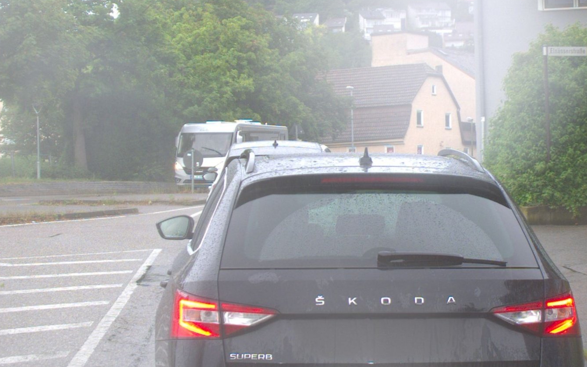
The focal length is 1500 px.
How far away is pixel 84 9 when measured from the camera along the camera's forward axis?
52765mm

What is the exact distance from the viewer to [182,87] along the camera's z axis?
60233 millimetres

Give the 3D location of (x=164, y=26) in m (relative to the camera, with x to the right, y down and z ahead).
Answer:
(-4.71, -5.69, 54.61)

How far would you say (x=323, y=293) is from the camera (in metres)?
5.30

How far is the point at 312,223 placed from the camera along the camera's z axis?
5.26 m

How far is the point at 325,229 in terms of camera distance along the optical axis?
17.4ft

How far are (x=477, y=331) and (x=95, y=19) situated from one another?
48.3 m

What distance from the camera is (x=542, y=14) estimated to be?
109ft

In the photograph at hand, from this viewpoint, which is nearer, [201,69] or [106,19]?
[106,19]

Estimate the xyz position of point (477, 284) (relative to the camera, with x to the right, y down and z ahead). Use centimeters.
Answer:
(64, 35, 521)

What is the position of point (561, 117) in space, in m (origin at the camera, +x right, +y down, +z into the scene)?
(4.40, -1.08, 24.53)

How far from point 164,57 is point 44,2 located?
10.8 meters

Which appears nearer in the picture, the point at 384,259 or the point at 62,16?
the point at 384,259

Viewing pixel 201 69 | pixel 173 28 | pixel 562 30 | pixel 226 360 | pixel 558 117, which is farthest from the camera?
pixel 201 69

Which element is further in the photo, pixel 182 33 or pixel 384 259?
pixel 182 33

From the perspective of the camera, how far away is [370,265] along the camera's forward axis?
5.32 m

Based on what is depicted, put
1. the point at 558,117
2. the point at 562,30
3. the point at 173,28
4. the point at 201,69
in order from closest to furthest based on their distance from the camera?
1. the point at 558,117
2. the point at 562,30
3. the point at 173,28
4. the point at 201,69

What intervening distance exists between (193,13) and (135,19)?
14.1 m

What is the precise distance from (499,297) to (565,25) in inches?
890

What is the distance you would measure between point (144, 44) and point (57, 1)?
381 inches

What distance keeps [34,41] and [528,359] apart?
139 feet

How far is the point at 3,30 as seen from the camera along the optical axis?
44335mm

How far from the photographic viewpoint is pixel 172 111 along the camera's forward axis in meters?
57.5
